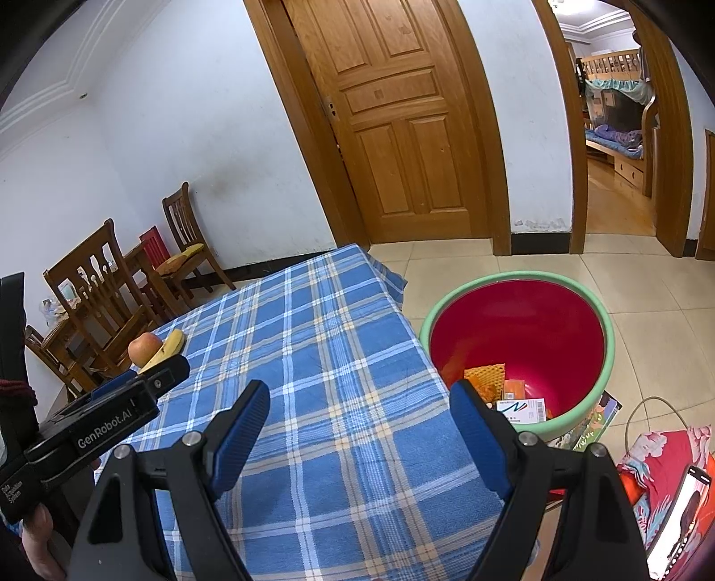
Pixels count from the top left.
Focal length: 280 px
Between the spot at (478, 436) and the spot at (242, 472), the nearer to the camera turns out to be the spot at (478, 436).
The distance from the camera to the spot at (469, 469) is 6.6 in.
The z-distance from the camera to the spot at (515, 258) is 48.6 in.
